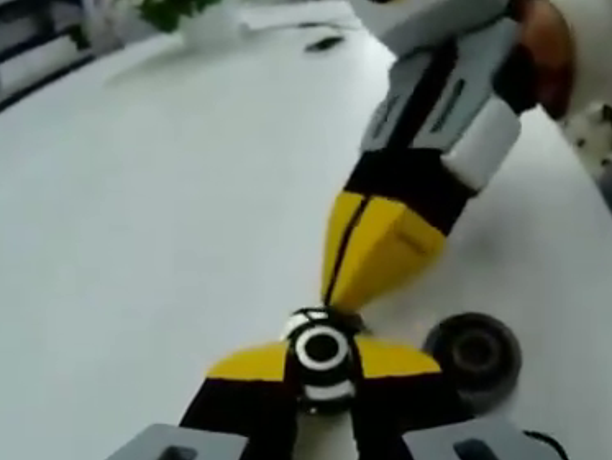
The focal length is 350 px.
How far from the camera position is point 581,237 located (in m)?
0.172

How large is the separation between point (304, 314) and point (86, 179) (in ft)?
0.862

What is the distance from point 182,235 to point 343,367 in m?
0.138

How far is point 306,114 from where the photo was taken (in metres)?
0.343

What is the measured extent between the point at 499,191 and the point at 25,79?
8.257 ft

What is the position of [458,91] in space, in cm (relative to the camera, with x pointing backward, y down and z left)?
(-11.7, -5.2, -5.9)

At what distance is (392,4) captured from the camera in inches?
4.92

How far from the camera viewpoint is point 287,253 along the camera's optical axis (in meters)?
0.194

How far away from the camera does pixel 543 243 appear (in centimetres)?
17.5

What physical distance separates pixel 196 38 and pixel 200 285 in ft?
2.275

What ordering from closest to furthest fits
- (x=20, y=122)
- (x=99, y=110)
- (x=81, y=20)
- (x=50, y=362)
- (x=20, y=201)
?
(x=50, y=362) < (x=20, y=201) < (x=99, y=110) < (x=20, y=122) < (x=81, y=20)

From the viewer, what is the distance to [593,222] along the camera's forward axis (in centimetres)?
17.9

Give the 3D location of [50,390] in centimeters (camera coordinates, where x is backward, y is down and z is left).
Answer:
(-12.8, 8.6, 12.8)

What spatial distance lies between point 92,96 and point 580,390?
0.744 metres

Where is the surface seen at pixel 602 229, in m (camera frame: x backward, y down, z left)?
(-0.173, 0.008, -0.199)

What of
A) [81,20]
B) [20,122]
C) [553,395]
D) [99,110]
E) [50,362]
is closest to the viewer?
[553,395]

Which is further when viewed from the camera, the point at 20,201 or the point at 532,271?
the point at 20,201

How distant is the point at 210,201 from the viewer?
0.785 ft

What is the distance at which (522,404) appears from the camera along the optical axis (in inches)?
4.36

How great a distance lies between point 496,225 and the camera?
0.192 metres

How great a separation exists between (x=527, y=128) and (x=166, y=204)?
0.333 metres

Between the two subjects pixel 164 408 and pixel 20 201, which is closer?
pixel 164 408

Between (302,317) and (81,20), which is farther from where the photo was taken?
(81,20)
